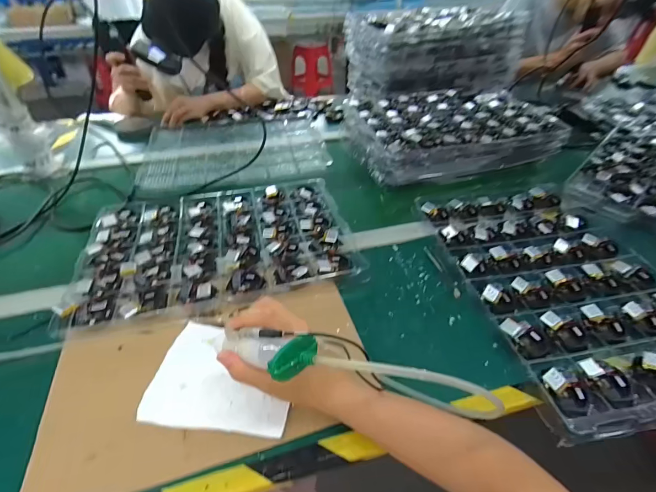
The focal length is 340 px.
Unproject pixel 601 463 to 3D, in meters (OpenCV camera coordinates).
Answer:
(0.876, 0.695, 1.099)

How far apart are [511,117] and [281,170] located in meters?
0.568

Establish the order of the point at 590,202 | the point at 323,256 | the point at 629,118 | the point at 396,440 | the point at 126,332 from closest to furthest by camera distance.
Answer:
the point at 396,440, the point at 126,332, the point at 323,256, the point at 590,202, the point at 629,118

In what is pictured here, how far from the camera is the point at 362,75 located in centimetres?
105.8

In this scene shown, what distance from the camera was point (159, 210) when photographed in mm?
664

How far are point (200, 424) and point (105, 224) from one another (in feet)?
1.403

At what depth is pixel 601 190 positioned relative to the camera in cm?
67.6

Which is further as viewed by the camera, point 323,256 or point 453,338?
point 323,256

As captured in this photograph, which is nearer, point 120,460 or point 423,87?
point 120,460

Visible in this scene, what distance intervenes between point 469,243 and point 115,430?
56.4cm

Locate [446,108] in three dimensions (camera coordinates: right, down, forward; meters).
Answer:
(0.301, -0.351, 0.874)

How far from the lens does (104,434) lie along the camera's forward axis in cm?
36.7

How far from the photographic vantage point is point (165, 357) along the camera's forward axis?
1.422ft

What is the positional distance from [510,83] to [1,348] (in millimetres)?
1287

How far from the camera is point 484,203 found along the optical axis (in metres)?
0.662

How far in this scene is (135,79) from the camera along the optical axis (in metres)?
0.910

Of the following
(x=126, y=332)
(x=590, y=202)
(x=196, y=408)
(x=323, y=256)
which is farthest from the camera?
(x=590, y=202)

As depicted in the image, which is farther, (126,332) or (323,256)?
(323,256)

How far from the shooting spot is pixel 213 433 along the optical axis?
1.203 feet

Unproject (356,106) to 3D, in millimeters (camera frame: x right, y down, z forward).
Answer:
(70, -342, 839)

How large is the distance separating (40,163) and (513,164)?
1077mm

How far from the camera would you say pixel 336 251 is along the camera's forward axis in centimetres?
57.1

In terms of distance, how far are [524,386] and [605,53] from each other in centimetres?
141.4
